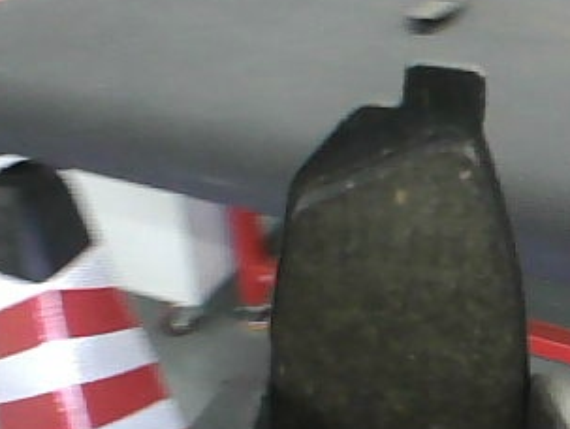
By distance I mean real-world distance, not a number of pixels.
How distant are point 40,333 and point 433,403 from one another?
110.4 centimetres

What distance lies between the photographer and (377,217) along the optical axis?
11.1 cm

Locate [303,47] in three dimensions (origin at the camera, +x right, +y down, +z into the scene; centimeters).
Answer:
(1.8, -16.3, 90.9)

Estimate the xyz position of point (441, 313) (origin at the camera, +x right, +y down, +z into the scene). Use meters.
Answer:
(0.019, 0.012, 0.110)

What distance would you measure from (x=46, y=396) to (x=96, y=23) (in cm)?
47.7

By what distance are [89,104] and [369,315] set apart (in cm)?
79.4

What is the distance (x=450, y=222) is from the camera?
109mm

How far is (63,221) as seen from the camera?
44.56 inches

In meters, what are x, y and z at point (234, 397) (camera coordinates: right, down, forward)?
(-0.006, 0.023, 0.117)

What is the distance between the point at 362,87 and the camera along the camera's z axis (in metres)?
0.789

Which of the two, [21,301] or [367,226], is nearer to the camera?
[367,226]

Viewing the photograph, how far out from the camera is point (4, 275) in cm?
115.3

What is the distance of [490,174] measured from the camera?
0.113 meters

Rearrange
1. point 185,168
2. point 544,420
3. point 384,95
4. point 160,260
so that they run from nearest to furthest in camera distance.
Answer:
point 544,420 < point 384,95 < point 185,168 < point 160,260

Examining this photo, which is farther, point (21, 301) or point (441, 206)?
point (21, 301)

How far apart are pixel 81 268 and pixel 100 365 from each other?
13.7cm

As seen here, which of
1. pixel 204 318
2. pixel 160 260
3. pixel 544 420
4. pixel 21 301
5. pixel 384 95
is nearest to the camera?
pixel 544 420

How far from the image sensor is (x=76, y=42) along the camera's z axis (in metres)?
0.976

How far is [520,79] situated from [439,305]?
0.732 metres

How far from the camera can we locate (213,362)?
5.899 feet

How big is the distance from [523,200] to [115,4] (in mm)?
577

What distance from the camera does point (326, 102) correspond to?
0.806 meters

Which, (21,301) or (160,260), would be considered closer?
(21,301)
